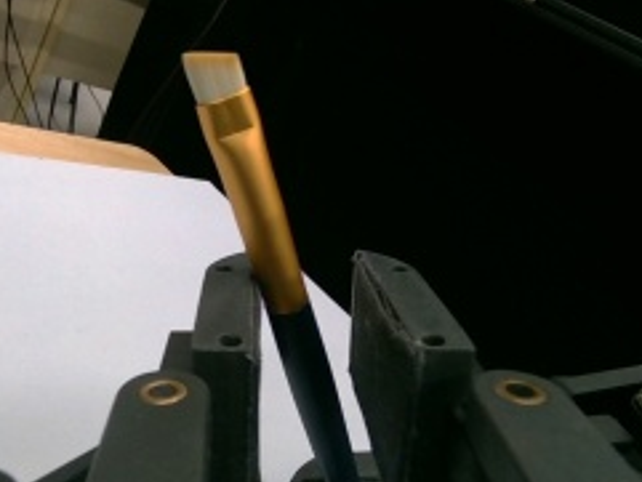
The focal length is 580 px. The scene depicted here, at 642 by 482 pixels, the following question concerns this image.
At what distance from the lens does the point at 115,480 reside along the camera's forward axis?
0.169 ft

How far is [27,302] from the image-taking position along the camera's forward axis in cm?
29.1

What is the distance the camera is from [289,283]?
0.09m

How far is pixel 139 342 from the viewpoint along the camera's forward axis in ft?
1.04

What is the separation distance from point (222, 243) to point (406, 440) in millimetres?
426

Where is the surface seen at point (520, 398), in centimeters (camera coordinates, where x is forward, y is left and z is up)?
(7.2, -2.4, -1.9)

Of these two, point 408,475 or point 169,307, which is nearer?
point 408,475

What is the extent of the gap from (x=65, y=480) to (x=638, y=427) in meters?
0.15

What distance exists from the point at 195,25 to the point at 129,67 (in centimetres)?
20.2

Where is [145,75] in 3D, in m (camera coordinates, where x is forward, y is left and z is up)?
(1.436, 0.447, 0.418)

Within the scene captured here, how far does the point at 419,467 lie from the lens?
0.08 metres

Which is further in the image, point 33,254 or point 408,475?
point 33,254

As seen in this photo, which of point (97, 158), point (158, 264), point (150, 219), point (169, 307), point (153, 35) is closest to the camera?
point (169, 307)

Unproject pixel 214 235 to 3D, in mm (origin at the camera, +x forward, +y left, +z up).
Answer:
(499, 94, 5)

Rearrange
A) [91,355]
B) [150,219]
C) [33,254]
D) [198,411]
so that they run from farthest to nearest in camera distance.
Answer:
[150,219], [33,254], [91,355], [198,411]

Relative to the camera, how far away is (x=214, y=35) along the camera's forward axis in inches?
55.19

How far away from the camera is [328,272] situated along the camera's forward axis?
133.1 centimetres

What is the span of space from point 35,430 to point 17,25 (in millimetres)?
1480

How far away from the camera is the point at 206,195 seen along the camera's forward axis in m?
0.57

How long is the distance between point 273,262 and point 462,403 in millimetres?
35

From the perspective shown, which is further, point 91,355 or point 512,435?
point 91,355

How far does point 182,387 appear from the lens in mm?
67

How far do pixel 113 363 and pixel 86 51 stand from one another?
5.087 feet
